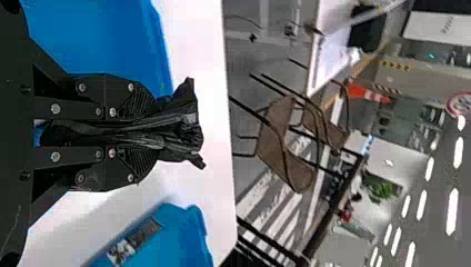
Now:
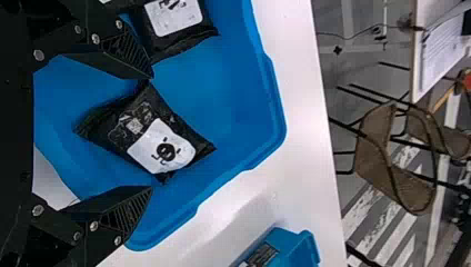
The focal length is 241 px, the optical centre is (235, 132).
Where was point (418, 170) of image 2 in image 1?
[307, 157]
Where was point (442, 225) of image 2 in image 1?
[319, 202]
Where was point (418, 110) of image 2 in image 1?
[312, 106]
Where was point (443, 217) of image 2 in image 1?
[321, 196]
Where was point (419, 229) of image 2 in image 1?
[302, 206]
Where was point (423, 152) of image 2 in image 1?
[312, 142]
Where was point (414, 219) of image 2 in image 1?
[300, 198]
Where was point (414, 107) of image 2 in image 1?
[310, 103]
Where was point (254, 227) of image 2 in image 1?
[140, 203]
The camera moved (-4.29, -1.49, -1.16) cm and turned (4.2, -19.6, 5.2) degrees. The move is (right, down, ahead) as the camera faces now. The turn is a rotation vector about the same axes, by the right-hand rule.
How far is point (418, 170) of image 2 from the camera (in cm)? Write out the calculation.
Match in image 1: (307, 157)
Lens distortion: small
Without the rotation = (307, 157) rotated by (-4.2, 19.6, -5.2) degrees = (416, 169)
Disparity in x = 416 - 418 = -2 px, too small to triangulate
Depth by eye ≈ 362.2 cm
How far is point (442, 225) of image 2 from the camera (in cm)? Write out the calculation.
Match in image 1: (319, 202)
Lens distortion: small
Without the rotation = (319, 202) rotated by (-4.2, 19.6, -5.2) degrees = (442, 225)
Disparity in x = 442 - 442 = 0 px, too small to triangulate
Depth by eye ≈ 522.9 cm
